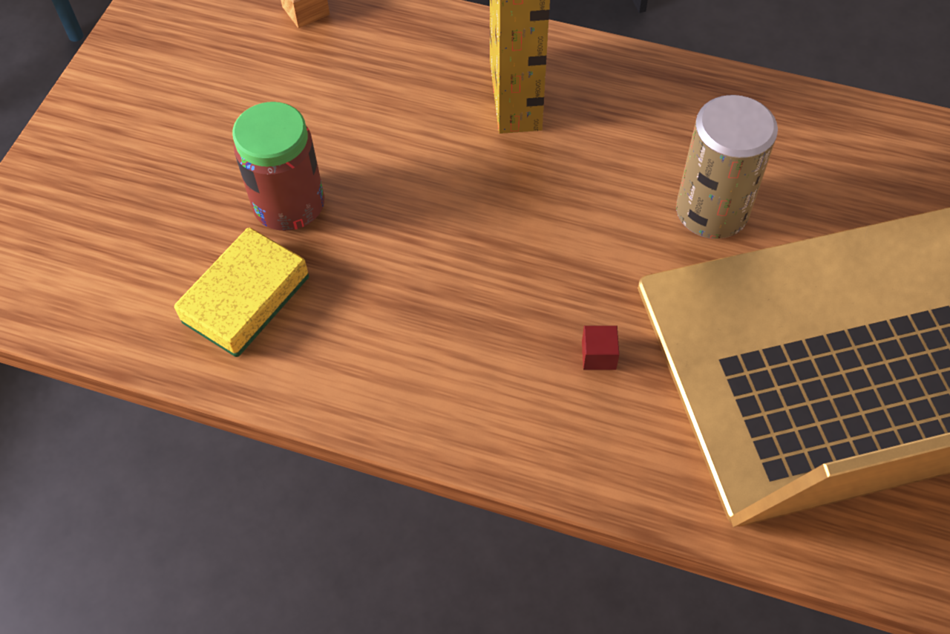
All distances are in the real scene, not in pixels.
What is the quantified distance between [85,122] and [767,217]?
65.2cm

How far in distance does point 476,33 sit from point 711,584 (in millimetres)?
850

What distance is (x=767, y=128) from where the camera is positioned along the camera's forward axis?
0.889 m

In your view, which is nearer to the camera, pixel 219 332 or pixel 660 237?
pixel 219 332

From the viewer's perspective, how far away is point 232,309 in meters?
0.918

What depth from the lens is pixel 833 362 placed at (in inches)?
35.48

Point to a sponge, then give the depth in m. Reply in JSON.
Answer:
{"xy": [242, 292], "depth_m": 0.926}

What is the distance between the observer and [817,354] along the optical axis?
90.6 centimetres

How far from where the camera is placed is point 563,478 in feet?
2.842

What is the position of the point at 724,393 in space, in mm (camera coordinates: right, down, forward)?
(202, 62, 889)

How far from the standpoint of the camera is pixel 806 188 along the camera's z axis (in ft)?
3.310

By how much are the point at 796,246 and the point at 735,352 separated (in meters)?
0.124

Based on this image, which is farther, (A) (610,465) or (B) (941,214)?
(B) (941,214)

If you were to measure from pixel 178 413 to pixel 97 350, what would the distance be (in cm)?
8.9

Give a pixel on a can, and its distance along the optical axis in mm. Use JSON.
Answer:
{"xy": [725, 165], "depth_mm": 891}

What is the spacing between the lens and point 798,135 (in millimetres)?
1041

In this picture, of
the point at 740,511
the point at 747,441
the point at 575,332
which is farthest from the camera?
the point at 575,332

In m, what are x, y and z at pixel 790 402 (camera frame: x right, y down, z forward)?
(0.254, 0.069, 0.883)

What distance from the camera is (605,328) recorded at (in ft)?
2.966
